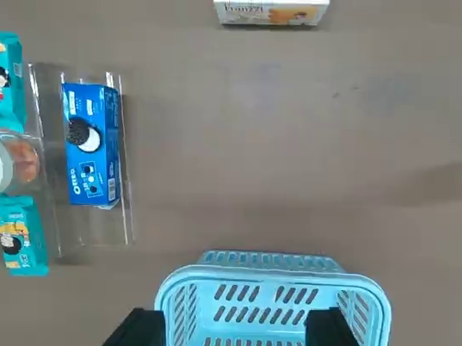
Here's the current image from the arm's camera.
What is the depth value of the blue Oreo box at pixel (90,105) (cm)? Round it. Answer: That's 47 centimeters.
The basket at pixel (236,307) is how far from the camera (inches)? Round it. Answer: Its depth is about 25 inches.
